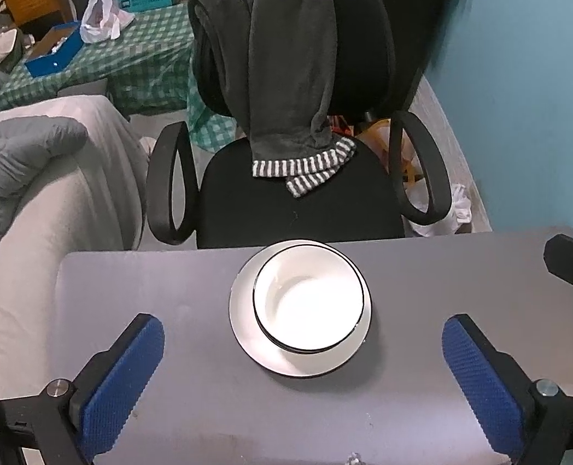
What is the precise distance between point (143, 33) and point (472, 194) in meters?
1.458

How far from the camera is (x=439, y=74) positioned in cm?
91.2

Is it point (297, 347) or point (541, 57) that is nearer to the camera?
point (297, 347)

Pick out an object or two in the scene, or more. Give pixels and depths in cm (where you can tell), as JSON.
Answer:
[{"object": "plate", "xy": [259, 345]}, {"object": "bowl", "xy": [310, 296], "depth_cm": 32.8}, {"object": "bench", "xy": [172, 287], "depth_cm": 43.5}]

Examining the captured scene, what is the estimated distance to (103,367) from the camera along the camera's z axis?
0.082m

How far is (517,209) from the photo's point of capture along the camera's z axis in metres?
0.672

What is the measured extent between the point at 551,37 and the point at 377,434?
0.774m

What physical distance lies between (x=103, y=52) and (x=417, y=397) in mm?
1581

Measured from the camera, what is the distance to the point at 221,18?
1.746ft

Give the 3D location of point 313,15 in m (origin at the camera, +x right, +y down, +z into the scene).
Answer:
(0.049, -0.430, 0.558)

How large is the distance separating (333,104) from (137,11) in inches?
55.34

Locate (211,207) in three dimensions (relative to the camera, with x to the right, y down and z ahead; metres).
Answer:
(-0.168, -0.054, 0.732)

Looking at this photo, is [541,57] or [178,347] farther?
[541,57]

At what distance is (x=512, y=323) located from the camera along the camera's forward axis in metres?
0.414

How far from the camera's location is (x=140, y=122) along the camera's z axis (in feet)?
4.670

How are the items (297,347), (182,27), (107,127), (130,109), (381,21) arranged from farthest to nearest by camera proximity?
(130,109) > (182,27) > (107,127) > (381,21) > (297,347)

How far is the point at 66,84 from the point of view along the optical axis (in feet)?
3.731

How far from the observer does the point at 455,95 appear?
0.855m
